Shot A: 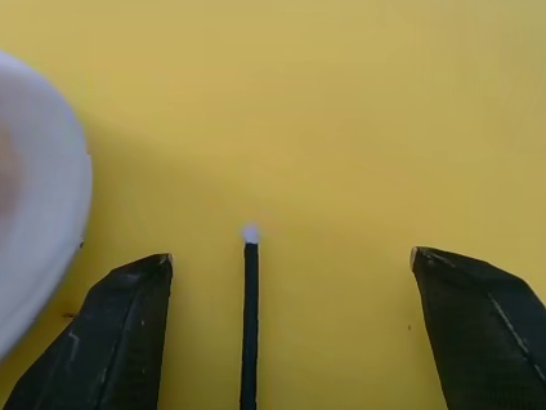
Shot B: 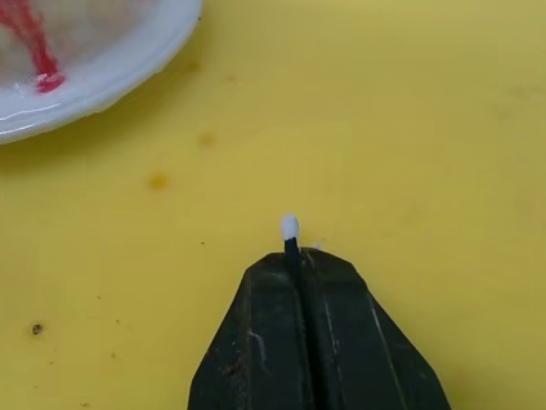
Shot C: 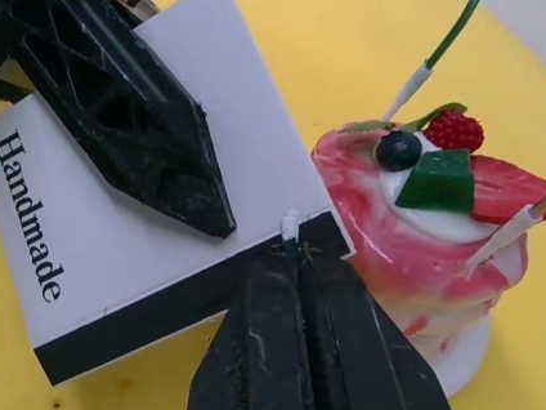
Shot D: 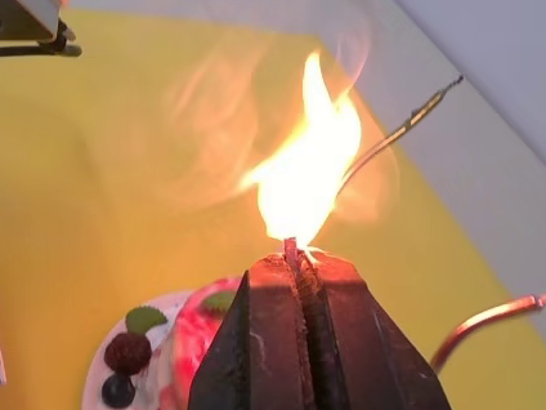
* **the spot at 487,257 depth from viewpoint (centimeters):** 43.8
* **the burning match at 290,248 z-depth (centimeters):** 9.8
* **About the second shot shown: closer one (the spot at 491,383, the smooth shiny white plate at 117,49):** spot at 491,383
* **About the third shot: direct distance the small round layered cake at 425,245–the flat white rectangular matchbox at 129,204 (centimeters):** 10.0
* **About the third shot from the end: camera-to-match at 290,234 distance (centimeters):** 11.0
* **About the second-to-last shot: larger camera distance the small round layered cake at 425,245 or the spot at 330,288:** small round layered cake at 425,245
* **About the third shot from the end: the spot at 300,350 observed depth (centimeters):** 6.8
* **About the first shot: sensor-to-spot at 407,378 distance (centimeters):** 9.4
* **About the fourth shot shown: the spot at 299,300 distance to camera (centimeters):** 8.0
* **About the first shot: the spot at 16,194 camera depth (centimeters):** 9.9
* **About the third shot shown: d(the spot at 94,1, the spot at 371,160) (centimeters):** 11.0
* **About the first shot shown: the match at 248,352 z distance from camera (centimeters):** 9.6
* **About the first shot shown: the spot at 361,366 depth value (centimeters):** 9.6
